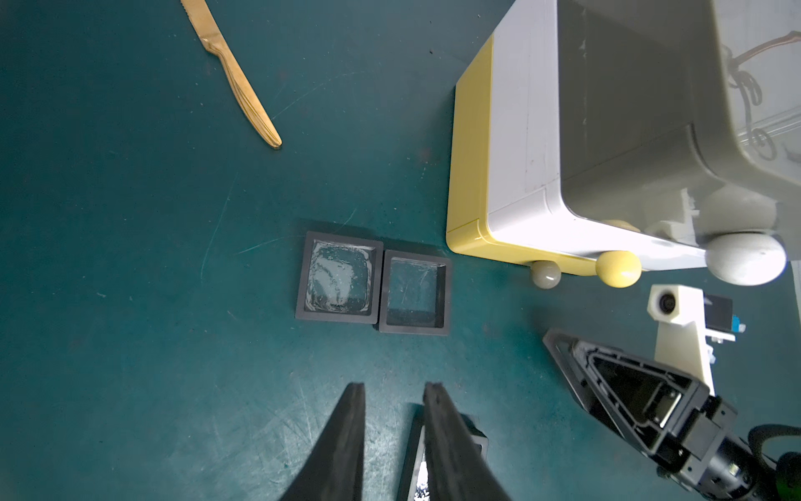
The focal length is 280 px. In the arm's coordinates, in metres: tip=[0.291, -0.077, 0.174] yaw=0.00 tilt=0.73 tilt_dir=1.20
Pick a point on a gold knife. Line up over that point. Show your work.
Gold knife: at (240, 91)
Spot straight below the gripper: (340, 343)
Error right in the image ≈ -0.098 m
Error up in the image ≈ 0.207 m
Image right, in the arm's axes = (cos(yaw), sin(yaw)) = (cos(0.00), sin(0.00)) = (1.000, 0.000)
Image up, in the arm's axes = (-sin(yaw), cos(yaw)) = (0.000, 1.000)
Move = error right × image right + error up × image up = -0.098 × (1.000, 0.000) + 0.207 × (0.000, 1.000) = (-0.098, 0.207) m
Target = tip + move = (0.291, -0.077) + (-0.098, 0.207) = (0.193, 0.130) m
Distance to move = √((-0.098)² + 0.207²) = 0.229 m
Lined up before the move (within 0.02 m)? 0.229 ≥ 0.02, so no
